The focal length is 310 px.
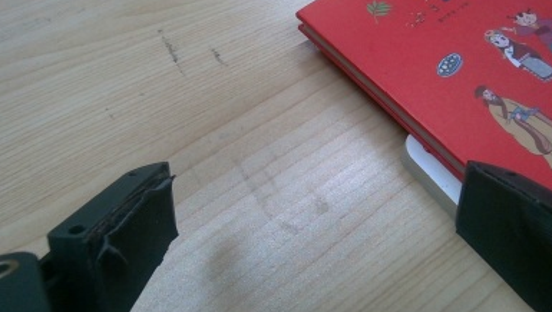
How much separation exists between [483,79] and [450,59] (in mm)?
16

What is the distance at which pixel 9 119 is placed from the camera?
0.535 feet

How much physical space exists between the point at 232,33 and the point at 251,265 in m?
0.129

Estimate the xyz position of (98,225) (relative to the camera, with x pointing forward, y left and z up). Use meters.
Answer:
(0.062, 0.035, -0.014)

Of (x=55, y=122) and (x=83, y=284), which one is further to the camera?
(x=55, y=122)

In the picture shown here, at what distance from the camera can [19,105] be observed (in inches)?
6.57

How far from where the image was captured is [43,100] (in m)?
0.167

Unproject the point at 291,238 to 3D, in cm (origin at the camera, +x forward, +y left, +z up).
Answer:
(12.8, -0.7, -3.4)

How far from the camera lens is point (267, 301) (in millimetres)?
119

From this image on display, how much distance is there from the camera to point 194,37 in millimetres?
181

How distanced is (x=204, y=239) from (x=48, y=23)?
173 mm

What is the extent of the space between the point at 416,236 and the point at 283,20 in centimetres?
13.7

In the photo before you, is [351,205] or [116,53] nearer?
[351,205]

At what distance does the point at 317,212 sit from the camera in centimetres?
13.2

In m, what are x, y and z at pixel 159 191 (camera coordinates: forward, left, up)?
(0.083, 0.031, -0.009)

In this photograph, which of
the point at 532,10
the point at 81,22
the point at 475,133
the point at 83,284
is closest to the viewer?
the point at 83,284

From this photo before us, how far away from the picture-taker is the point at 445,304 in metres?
0.114

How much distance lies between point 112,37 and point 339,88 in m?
0.136

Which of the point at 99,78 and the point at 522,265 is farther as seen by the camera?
the point at 99,78

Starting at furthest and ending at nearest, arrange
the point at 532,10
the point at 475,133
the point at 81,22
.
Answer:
the point at 81,22 → the point at 532,10 → the point at 475,133

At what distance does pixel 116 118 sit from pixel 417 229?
15.2 centimetres

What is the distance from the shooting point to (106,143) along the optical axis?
0.153 meters

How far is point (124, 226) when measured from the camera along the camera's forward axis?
0.068m
